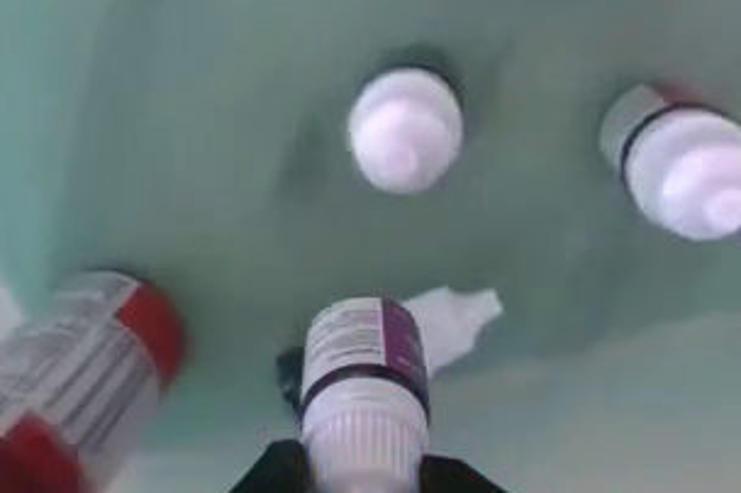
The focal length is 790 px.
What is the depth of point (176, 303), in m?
0.184
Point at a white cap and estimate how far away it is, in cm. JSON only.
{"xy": [403, 118], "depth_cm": 11.6}
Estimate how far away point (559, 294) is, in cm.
16.7
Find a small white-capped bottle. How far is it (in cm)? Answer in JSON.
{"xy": [678, 152], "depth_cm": 11.5}
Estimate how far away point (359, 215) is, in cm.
16.7
